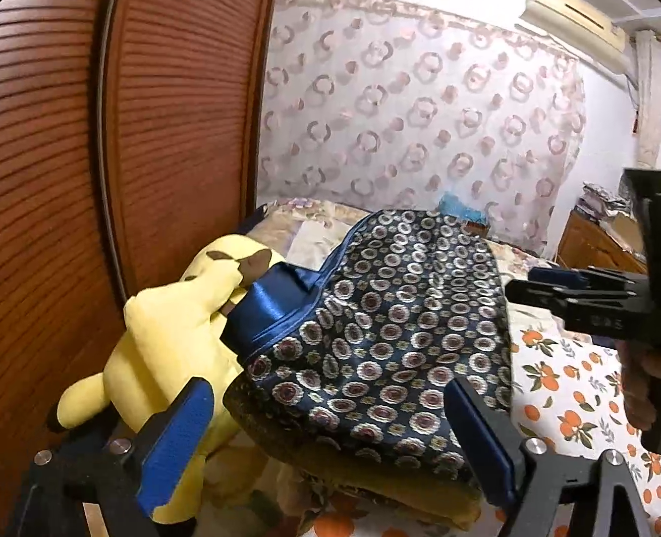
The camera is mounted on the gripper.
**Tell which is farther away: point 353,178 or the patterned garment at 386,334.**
point 353,178

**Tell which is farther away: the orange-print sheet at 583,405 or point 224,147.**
point 224,147

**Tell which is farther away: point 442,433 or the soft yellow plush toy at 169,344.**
soft yellow plush toy at 169,344

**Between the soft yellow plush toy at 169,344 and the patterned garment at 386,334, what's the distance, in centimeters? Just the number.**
24.0

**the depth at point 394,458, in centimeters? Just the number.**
13.4

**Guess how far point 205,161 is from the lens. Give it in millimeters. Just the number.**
799

